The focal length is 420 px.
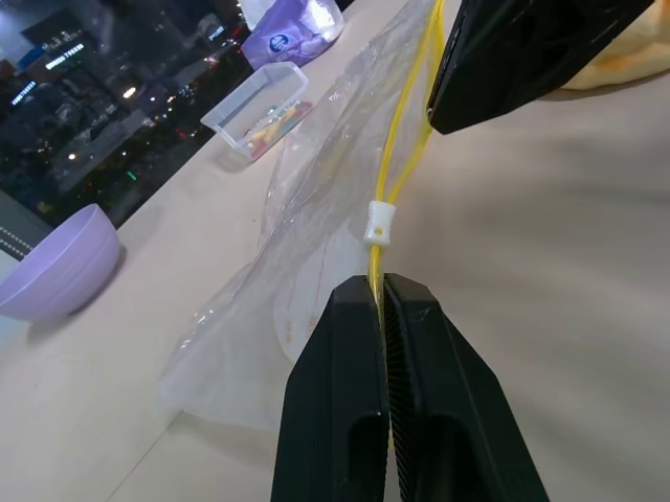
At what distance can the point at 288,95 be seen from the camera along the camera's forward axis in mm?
476

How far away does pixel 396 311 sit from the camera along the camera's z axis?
77 millimetres

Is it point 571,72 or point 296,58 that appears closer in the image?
point 571,72

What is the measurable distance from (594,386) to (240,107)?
504 millimetres

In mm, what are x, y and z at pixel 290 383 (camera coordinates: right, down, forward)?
(-7, 21, 68)

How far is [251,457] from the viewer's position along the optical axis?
16.4cm

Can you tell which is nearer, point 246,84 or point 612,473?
point 612,473

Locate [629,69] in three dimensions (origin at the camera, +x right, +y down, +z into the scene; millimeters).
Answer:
(132, -84, 180)

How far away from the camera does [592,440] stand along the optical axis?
0.341 feet

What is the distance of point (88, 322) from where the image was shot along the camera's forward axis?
1.258 ft

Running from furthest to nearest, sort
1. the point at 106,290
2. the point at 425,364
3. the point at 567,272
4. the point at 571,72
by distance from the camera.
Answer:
the point at 106,290
the point at 567,272
the point at 571,72
the point at 425,364

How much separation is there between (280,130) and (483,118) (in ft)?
1.15

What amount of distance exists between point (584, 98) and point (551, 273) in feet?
0.34

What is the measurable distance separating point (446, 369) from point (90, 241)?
403 mm

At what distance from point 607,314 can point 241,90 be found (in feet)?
1.63

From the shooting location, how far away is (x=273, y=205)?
0.30 meters

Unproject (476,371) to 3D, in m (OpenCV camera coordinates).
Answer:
(0.023, 0.018, 0.066)

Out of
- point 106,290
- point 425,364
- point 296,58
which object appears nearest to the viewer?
point 425,364

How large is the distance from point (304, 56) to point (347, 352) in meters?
0.58

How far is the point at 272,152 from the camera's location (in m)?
0.42

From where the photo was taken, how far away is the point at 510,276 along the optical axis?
15.0cm

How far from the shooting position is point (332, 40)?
0.55m

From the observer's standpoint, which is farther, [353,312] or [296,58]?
[296,58]
